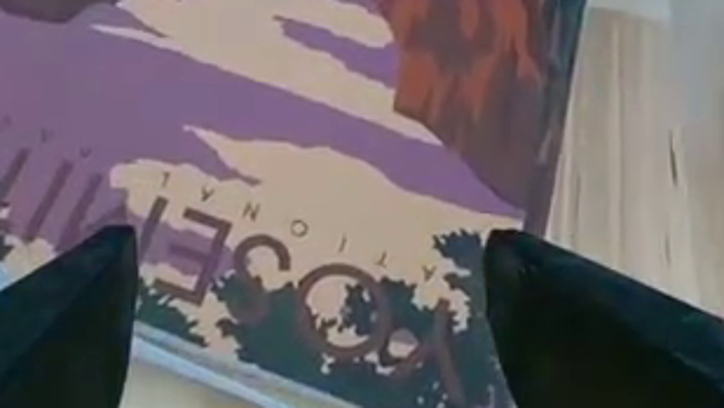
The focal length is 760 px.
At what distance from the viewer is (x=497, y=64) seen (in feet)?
0.73

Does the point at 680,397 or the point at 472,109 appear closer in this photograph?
the point at 680,397

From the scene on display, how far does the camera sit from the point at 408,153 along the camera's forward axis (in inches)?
7.89

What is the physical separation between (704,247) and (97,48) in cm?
19.2

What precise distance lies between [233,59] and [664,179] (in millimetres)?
148

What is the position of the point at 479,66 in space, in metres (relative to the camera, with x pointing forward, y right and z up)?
(0.220, 0.032, 0.039)

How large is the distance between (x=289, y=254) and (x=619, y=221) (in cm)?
11.9

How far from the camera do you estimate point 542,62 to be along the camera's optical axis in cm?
22.8

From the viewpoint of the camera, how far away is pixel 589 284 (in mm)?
90

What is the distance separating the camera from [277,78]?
0.651ft

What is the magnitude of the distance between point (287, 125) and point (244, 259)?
0.125 feet

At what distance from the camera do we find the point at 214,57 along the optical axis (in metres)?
0.20

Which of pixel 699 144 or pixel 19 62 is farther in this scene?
pixel 699 144

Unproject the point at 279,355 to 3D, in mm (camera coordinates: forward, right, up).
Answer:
(169, -19, -33)

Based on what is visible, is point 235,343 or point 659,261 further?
point 659,261

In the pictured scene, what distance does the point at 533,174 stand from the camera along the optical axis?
210mm

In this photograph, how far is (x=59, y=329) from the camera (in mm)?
79

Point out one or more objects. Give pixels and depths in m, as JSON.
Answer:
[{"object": "top cover", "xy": [265, 109], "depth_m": 0.194}]
